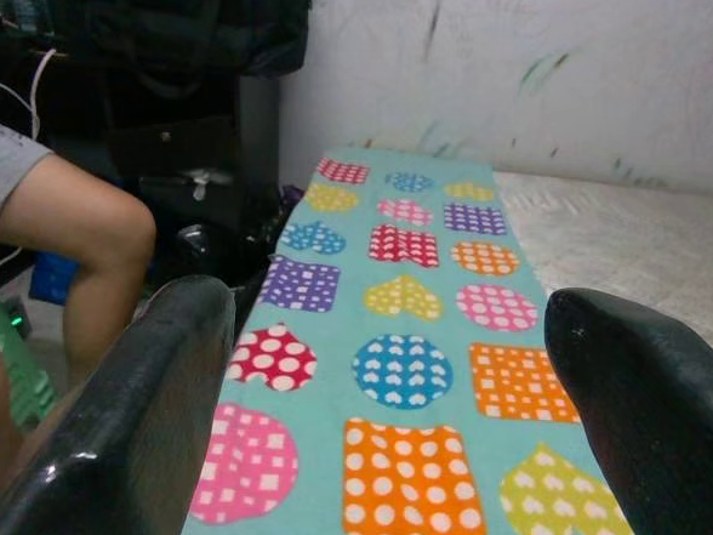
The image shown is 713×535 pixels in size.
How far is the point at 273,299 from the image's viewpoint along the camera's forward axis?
742mm

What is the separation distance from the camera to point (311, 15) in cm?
128.7

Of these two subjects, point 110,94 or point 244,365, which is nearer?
point 244,365

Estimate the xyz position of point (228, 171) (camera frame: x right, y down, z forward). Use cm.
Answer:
(-29.0, -21.8, 112.5)

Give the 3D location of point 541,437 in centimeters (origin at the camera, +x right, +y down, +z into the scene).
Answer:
(20.9, 19.2, 55.3)

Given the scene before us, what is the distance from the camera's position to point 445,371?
63.7 cm

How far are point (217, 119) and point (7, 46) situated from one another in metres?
0.43

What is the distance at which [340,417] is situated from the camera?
553 millimetres

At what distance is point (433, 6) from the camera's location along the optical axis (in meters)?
1.26

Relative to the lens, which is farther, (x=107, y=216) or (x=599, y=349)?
(x=107, y=216)

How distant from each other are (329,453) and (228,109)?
79.2cm

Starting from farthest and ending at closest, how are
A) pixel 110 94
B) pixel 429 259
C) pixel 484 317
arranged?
1. pixel 110 94
2. pixel 429 259
3. pixel 484 317

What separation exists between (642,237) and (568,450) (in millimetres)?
732

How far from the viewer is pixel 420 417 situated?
565 mm

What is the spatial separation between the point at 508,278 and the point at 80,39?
95.3 centimetres

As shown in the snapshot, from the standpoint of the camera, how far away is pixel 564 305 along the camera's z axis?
0.308 ft

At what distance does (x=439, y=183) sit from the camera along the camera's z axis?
4.046ft

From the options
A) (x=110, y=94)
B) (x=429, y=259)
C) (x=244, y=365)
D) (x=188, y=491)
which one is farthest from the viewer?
(x=110, y=94)

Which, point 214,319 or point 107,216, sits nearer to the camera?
point 214,319

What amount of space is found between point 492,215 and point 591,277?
0.27 meters

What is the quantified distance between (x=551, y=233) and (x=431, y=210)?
0.860ft

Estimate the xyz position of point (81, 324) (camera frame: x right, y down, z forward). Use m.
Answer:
(-0.456, 0.095, 0.820)

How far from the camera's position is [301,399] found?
572 millimetres
